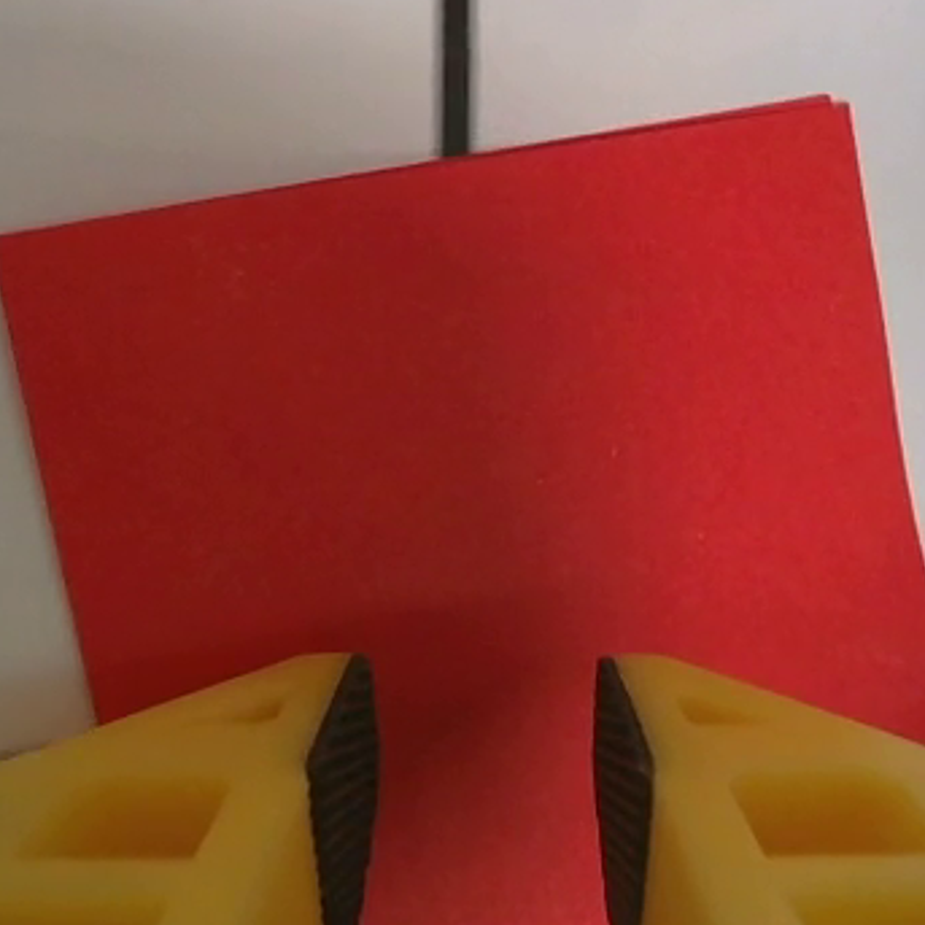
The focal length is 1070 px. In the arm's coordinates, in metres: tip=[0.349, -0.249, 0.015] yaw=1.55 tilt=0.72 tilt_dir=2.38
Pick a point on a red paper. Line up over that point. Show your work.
Red paper: pixel (486, 422)
Going straight down, the gripper lands at: (445, 682)
Offset right in the picture ≈ 0.004 m
Offset up in the picture ≈ 0.024 m
Picture right, in the arm's axes = (cos(yaw), sin(yaw)) = (cos(1.55), sin(1.55)) = (0.021, 1.000)
Picture up, in the arm's axes = (-sin(yaw), cos(yaw)) = (-1.000, 0.021)
Move = offset right × picture right + offset up × picture up = 0.004 × (0.021, 1.000) + 0.024 × (-1.000, 0.021) = (-0.024, 0.005) m
Target = tip + move = (0.349, -0.249) + (-0.024, 0.005) = (0.325, -0.244) m
Distance to move = √((-0.024)² + 0.005²) = 0.025 m
Lined up before moving (within 0.02 m)? 0.025 ≥ 0.02, so no
